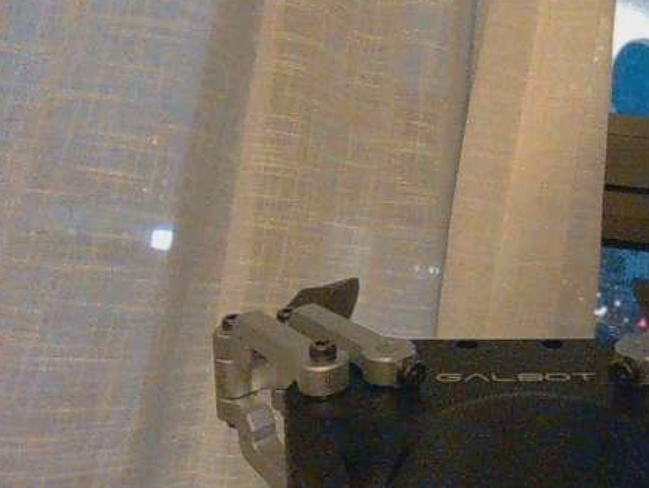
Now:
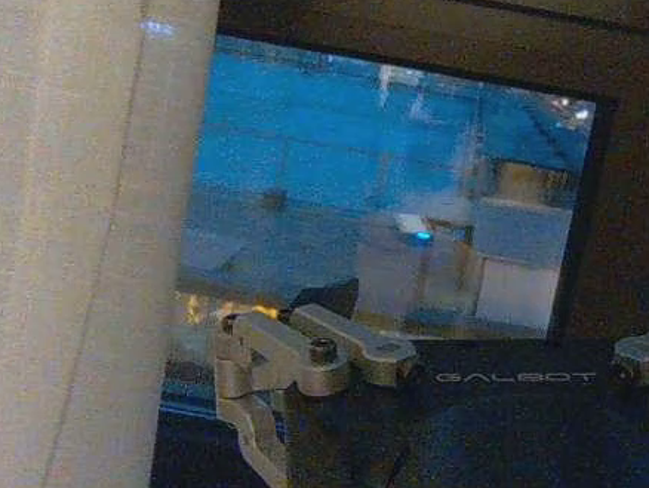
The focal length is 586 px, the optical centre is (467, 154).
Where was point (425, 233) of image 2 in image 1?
hidden
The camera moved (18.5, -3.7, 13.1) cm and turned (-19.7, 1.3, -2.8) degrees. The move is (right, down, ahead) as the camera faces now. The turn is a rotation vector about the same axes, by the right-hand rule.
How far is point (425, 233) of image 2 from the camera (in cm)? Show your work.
Match in image 1: hidden, so can't triangulate
Estimated depth ≈ 51.8 cm
